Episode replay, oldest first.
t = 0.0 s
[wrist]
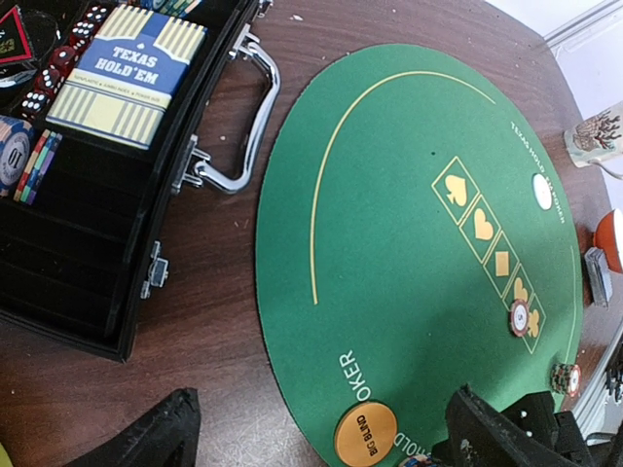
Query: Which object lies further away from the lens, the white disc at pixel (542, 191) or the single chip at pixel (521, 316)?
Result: Looks like the white disc.
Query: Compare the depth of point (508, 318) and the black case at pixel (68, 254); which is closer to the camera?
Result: The black case at pixel (68, 254) is the nearer one.
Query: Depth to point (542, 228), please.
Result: It's 34.6 cm away.
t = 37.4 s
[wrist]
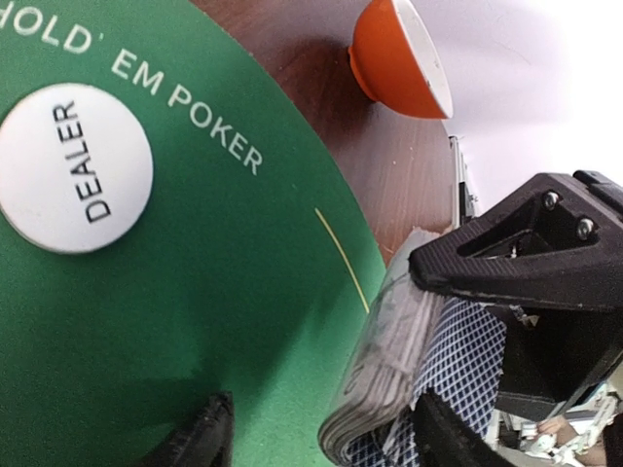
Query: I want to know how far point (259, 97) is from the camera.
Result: Depth: 13.5 cm.
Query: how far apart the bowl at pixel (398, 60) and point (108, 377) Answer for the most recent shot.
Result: Looks like 21.8 cm.
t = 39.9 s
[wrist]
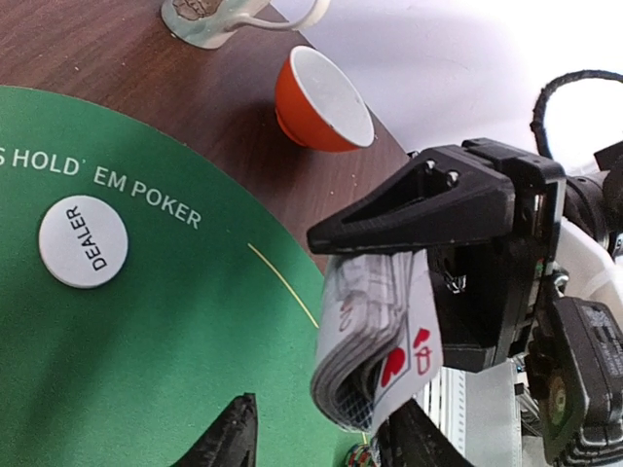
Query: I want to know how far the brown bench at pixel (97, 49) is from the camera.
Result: 16.6 cm.
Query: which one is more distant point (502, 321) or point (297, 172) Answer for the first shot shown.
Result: I think point (502, 321).
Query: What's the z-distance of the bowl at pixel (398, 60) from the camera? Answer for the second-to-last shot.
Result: Approximately 18.4 cm.
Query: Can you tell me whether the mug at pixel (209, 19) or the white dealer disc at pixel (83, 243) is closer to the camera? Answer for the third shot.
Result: The white dealer disc sits closer.
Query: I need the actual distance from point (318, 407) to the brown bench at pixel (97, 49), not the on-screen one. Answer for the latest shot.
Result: It's about 25.5 cm.
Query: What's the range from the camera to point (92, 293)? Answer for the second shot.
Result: About 7.0 cm.
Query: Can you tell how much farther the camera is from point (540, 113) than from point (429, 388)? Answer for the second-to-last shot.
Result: Close to 37.7 cm.
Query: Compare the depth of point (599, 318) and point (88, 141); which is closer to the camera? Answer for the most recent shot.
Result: Point (599, 318) is in front.
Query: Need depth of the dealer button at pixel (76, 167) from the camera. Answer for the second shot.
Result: It's 6.7 cm away.
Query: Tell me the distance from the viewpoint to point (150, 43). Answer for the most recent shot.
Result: Approximately 20.5 cm.
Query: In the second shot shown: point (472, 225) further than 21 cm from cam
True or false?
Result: false
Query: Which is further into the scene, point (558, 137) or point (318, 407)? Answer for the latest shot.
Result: Probably point (558, 137).
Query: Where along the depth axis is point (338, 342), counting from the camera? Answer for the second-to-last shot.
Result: Looks like 15.5 cm.
